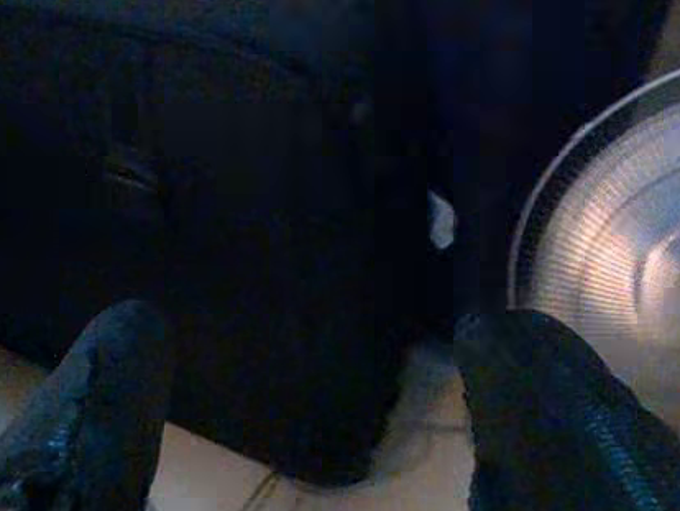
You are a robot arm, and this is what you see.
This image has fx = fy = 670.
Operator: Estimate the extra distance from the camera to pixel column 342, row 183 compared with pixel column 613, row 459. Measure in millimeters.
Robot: 469
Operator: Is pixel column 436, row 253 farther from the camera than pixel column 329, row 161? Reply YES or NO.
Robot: YES
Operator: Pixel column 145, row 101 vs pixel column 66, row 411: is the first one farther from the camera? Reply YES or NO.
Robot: YES
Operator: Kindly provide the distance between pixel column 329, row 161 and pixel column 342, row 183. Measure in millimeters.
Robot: 26
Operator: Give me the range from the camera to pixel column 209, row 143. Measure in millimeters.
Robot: 520
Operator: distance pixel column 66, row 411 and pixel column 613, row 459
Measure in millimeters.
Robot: 54
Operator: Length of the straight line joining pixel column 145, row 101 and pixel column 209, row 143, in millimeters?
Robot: 63
